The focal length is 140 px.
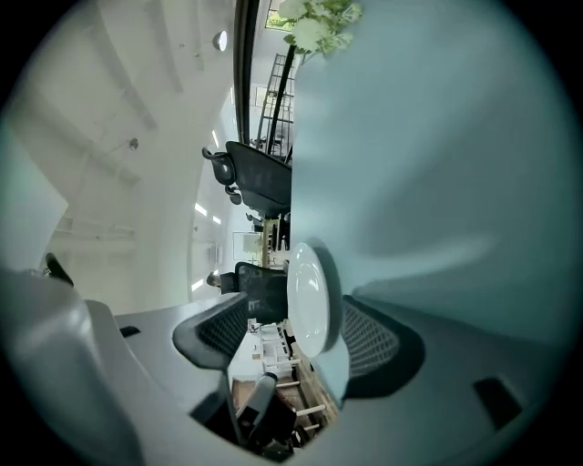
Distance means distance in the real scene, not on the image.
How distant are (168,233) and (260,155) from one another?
8.685ft

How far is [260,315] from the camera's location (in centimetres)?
103.3

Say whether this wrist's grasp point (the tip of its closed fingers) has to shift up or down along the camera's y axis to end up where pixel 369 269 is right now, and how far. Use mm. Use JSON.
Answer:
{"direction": "up", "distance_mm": 29}

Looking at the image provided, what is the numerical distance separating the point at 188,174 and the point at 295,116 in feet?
9.772

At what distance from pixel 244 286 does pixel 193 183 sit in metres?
2.420

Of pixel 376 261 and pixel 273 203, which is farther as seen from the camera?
pixel 273 203

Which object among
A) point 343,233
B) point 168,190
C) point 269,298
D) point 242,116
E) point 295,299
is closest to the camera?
point 343,233

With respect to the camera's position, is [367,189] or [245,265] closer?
[367,189]

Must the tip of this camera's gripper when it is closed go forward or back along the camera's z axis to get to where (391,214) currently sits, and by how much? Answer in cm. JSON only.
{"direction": "back", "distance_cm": 4.2}

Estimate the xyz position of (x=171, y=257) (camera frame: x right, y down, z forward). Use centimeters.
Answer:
(-223.7, 47.5, 200.7)

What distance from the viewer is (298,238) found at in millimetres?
232

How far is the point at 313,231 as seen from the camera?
167 millimetres

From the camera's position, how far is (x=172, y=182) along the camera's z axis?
206.4 centimetres

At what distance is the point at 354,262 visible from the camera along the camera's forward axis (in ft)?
0.300

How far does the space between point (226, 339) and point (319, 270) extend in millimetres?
95

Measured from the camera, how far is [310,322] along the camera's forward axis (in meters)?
0.145

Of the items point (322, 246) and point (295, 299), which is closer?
point (322, 246)

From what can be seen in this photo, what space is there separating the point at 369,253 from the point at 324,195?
3.28 inches

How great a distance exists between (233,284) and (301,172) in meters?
1.136

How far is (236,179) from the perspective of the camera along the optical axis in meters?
0.830

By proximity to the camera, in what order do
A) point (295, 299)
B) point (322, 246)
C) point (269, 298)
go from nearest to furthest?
point (322, 246) → point (295, 299) → point (269, 298)

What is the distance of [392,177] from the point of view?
0.206 feet

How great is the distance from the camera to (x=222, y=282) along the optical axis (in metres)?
1.077

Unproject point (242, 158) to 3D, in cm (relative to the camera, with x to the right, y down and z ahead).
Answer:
(-24.4, -34.6, 59.0)

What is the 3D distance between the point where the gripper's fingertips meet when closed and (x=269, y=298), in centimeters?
110.2

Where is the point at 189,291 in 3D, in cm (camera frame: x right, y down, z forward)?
(-198.8, 114.8, 211.0)

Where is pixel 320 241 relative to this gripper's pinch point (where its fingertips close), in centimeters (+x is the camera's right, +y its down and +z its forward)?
(3.6, -4.2, 4.2)
